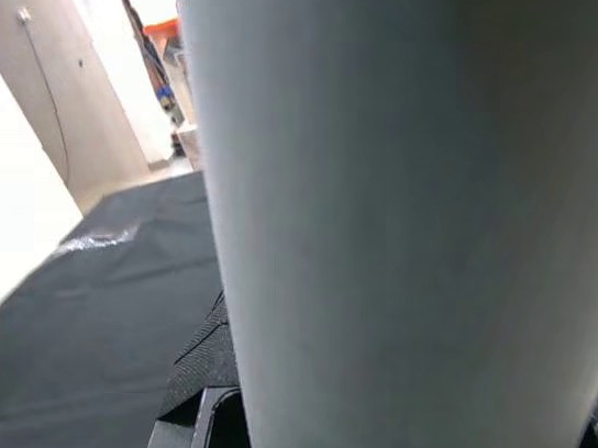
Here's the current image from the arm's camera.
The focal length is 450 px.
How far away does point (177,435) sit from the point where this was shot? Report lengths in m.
0.062 metres
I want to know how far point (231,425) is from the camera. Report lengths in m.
0.064 metres
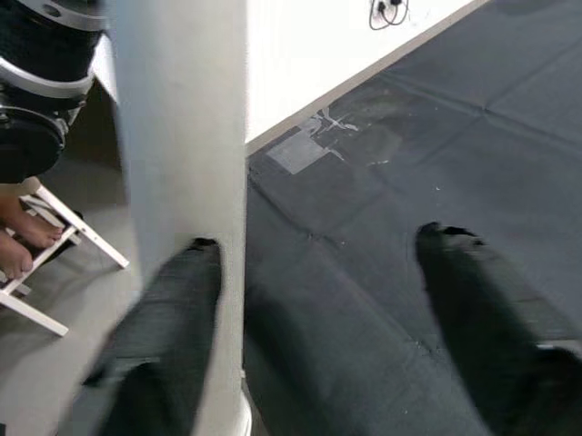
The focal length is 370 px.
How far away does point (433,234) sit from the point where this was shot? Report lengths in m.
0.095 metres
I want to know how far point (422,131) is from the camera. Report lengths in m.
0.372 metres
